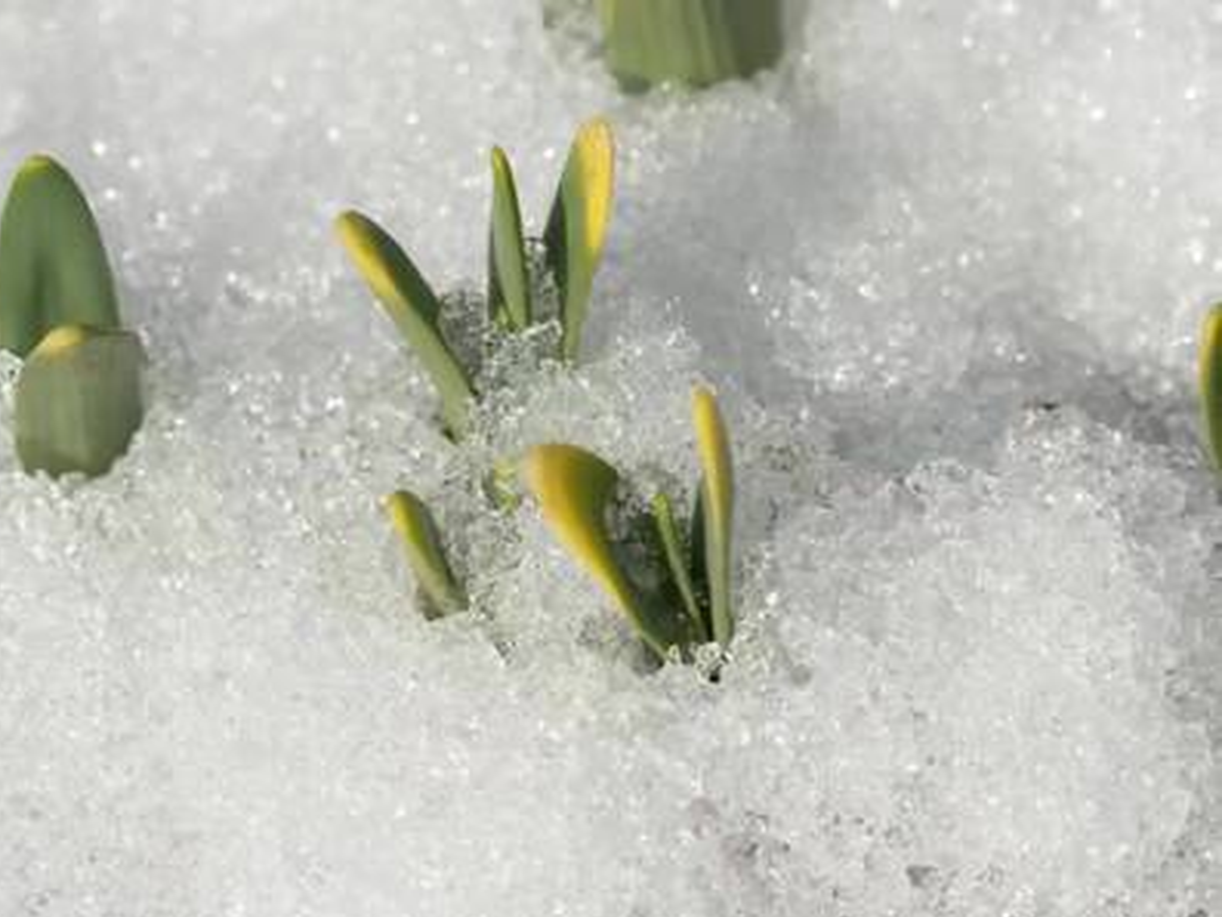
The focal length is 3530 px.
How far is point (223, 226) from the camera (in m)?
0.55
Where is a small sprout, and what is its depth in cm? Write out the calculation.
Position in the image: (63, 328)
Endpoints: (35, 159), (87, 473)
Size in pixels = √((87 - 35)² + (473 - 159)²) = 318 px
Physical size ≈ 4.5 cm
Distance = focal length · physical size / size in pixels = 3530 · 4.5 / 318 = 50.0 cm
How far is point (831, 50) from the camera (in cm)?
54.4
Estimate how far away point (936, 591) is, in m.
0.48
